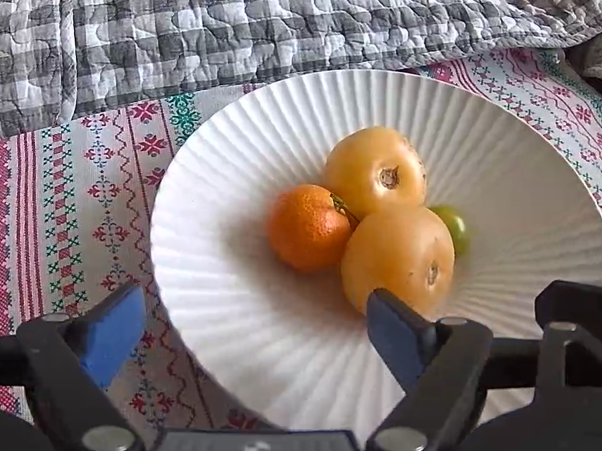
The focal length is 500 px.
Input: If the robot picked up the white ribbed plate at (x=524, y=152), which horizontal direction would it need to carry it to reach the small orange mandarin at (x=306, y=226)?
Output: Left
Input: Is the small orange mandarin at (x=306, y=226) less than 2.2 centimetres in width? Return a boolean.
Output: False
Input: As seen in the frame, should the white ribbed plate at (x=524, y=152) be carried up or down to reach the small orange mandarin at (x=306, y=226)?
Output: Down
